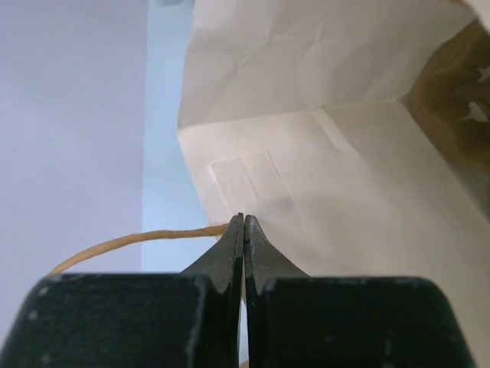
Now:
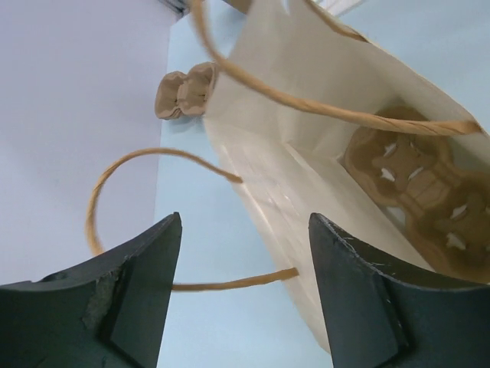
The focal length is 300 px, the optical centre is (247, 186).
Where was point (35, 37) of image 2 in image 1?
out of view
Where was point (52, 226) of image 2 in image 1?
[19, 120]
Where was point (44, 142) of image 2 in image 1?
out of view
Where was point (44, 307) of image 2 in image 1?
on the gripper
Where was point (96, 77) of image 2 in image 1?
out of view
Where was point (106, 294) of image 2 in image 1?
on the gripper
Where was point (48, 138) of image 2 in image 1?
out of view
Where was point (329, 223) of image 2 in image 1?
on the gripper
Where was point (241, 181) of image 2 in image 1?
moved
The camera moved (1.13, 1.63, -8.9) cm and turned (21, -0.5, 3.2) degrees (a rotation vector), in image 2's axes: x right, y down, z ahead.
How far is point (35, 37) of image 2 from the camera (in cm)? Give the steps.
Same point in image 1: out of view, so can't triangulate
Depth ~ 59.1 cm
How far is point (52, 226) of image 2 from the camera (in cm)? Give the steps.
Same point in image 1: (19, 120)
Lens distortion: small
Corrected for the turn = (19, 120) rotated by (-21, 0.5, -3.2) degrees = (24, 244)
Parallax in x = 24 - 52 = -28 px
Pixels from centre = 24 - 247 = -223 px
Depth = (focal length * move right - pixels from centre * move ahead) / parallax = (300 * 1.13 - (-223) * (-8.9)) / (-28) = (339 - 1984.7) / (-28) = -1645.7 / (-28) = 58.8 cm
